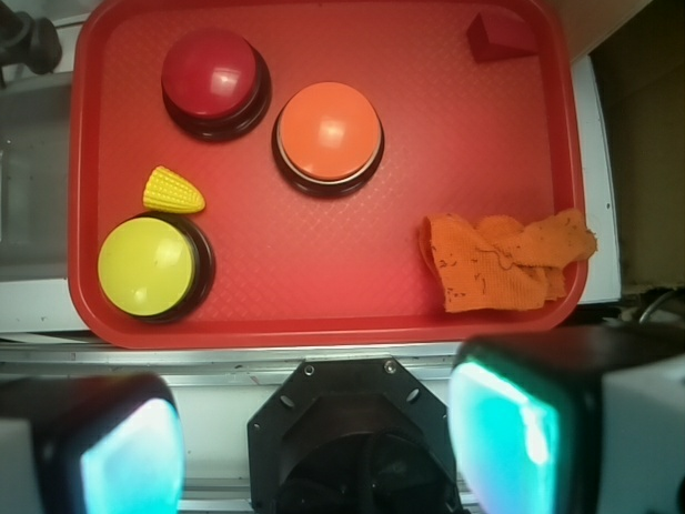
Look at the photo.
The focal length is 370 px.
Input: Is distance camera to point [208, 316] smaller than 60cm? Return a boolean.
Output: True
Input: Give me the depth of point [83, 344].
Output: Point [83, 344] sits about 27.0cm away.
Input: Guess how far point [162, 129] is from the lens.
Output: Somewhere near 28.5cm.
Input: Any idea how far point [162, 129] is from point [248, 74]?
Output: They're about 8.6cm apart.
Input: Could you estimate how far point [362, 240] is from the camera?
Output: Approximately 29.4cm.
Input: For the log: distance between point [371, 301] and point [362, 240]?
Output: Somewhere around 4.9cm.
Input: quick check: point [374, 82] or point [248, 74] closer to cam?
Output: Point [248, 74], I think.
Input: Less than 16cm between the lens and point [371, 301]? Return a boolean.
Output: False
